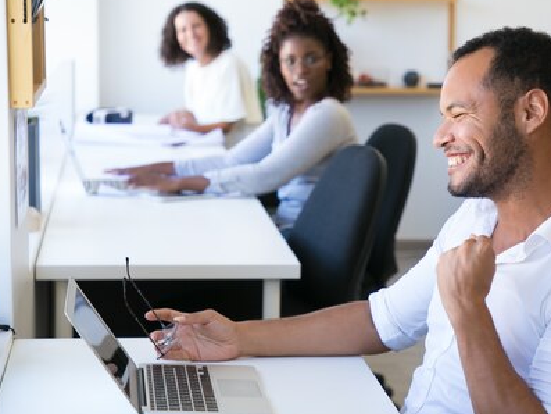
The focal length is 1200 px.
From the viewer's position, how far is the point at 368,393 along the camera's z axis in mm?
1709

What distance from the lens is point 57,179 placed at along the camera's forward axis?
358 centimetres

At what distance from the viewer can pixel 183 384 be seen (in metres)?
1.70

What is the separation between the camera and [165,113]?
5869mm

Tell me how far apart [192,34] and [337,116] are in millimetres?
1966

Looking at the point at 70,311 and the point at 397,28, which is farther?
the point at 397,28

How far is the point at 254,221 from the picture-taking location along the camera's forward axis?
3022mm

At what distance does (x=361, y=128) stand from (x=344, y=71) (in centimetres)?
240

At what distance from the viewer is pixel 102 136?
4521 millimetres

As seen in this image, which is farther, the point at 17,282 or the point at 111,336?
the point at 17,282

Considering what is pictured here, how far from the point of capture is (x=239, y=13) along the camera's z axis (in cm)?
584

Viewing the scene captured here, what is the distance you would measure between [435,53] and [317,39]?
8.03 feet

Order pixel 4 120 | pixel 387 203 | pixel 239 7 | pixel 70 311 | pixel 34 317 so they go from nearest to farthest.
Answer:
1. pixel 70 311
2. pixel 4 120
3. pixel 34 317
4. pixel 387 203
5. pixel 239 7

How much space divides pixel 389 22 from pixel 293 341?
13.8 feet

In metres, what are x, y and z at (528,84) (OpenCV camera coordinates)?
(0.36, -0.17, 1.68)

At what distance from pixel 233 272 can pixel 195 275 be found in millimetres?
80

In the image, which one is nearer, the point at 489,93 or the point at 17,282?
the point at 489,93

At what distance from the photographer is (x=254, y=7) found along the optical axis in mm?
5852

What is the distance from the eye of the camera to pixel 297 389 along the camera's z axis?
67.5 inches

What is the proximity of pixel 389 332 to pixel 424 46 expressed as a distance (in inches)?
165

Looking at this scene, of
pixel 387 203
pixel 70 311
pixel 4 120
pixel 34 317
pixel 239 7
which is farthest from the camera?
pixel 239 7

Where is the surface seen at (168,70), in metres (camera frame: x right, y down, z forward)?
(-0.52, -0.66, 5.82)

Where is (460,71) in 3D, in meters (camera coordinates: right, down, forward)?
(0.27, -0.20, 1.74)
